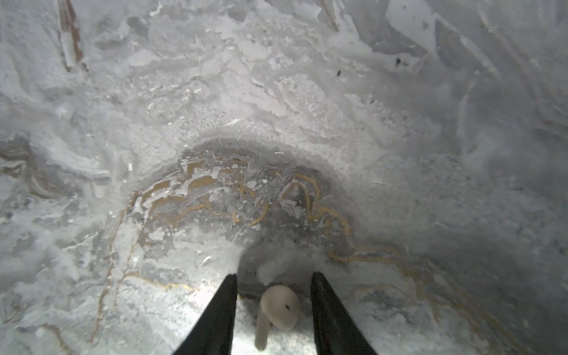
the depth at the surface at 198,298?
Approximately 0.103 m.
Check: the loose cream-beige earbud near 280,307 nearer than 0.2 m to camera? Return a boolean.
True
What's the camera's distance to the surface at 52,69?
Approximately 0.114 m.
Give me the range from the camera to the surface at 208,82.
Approximately 0.106 m.
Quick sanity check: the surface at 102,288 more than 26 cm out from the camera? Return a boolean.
False
